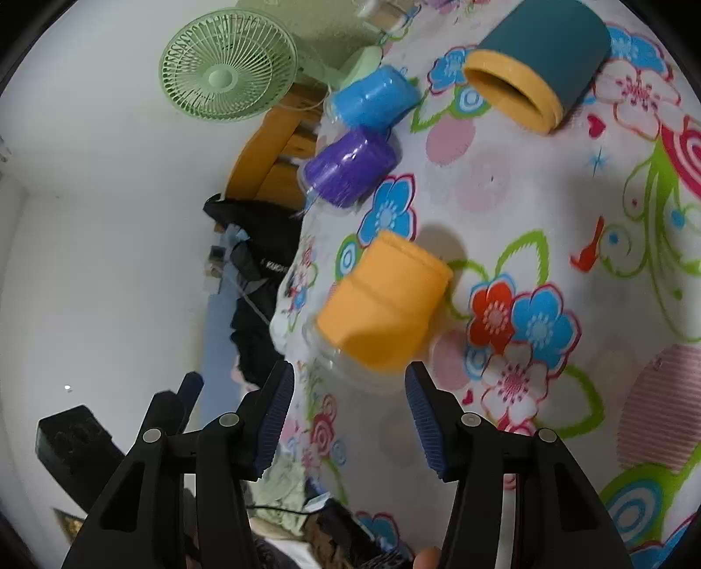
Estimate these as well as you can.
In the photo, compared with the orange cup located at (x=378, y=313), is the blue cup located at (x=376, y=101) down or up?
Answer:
up
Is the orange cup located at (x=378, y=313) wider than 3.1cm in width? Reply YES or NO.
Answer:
YES
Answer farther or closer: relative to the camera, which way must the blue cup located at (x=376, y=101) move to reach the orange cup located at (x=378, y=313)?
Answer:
closer
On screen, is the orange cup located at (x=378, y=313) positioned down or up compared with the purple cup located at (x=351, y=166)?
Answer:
down
